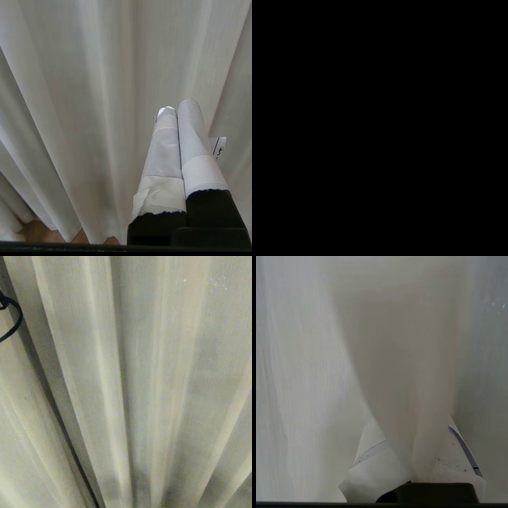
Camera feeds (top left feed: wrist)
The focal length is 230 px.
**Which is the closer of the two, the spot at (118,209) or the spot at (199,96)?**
The spot at (199,96)

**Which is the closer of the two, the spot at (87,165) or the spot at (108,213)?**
The spot at (87,165)

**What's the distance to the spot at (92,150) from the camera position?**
598 millimeters

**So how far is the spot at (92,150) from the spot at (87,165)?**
55 millimeters

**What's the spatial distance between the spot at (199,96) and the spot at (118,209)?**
437 millimeters

